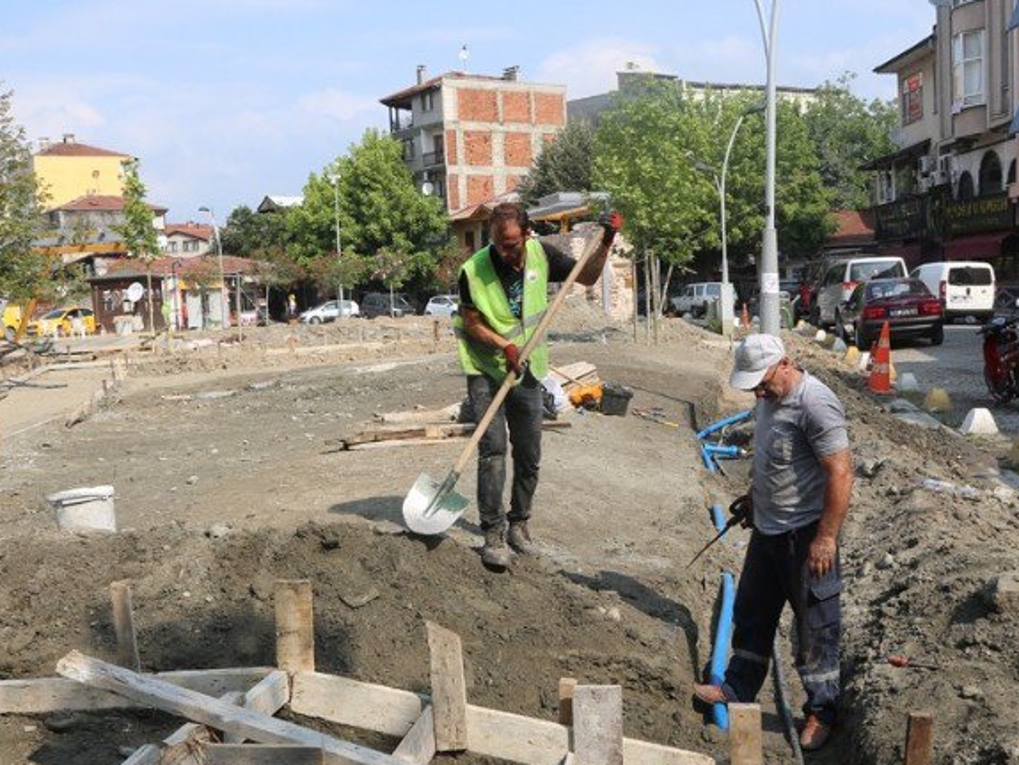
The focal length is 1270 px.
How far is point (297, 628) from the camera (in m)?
4.922
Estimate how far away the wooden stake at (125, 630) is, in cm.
519.9
